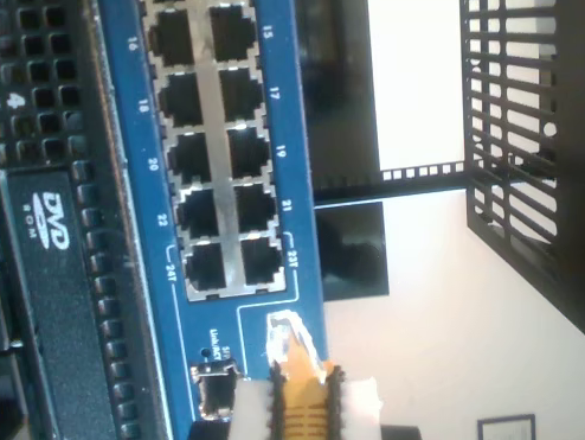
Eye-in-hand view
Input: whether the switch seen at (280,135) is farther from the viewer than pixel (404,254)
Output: no
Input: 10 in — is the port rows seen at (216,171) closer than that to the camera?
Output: yes
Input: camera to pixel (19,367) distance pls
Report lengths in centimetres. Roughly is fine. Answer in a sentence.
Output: Pixel (19,367) sits 18 cm from the camera.
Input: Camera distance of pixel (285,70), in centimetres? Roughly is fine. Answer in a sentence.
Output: Looking through the camera, pixel (285,70) is about 17 cm away.
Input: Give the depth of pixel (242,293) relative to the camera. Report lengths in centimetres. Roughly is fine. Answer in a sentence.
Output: The camera sees pixel (242,293) at a depth of 19 cm.
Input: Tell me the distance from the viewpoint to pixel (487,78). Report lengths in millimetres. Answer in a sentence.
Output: Relative to the camera, pixel (487,78) sits at a depth of 533 mm.
